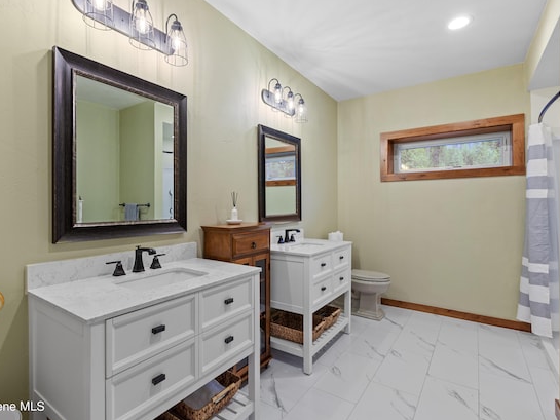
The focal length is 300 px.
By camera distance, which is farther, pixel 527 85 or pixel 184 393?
pixel 527 85

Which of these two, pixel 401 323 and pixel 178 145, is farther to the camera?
pixel 401 323

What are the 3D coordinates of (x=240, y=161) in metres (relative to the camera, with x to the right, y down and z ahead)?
(-0.31, -0.38, 2.38)

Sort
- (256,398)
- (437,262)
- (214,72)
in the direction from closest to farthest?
1. (256,398)
2. (214,72)
3. (437,262)

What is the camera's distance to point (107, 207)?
150cm

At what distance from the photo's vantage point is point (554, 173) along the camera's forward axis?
2.68 m

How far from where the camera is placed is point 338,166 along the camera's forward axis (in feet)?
13.0

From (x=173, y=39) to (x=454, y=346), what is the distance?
10.4 ft

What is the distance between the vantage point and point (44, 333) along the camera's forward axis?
115 centimetres

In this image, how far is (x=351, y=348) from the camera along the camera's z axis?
2.60 m

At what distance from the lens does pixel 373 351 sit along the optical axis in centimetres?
255

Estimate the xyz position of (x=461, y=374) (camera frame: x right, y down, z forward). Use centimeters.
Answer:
(129, 117, 223)

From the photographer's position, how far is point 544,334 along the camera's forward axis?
2.61m

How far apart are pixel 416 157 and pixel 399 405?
106 inches

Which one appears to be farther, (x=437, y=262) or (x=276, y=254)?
(x=437, y=262)

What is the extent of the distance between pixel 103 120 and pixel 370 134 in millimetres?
3054

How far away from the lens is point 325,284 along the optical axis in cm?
247

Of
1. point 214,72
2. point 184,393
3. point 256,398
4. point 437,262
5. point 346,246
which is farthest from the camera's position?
point 437,262

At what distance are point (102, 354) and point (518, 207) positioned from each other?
3.54 metres

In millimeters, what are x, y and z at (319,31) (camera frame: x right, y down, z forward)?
(306, -1418, 2398)

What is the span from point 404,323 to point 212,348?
241 cm

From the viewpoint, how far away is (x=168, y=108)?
70.8 inches

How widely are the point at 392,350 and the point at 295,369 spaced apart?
2.86 feet
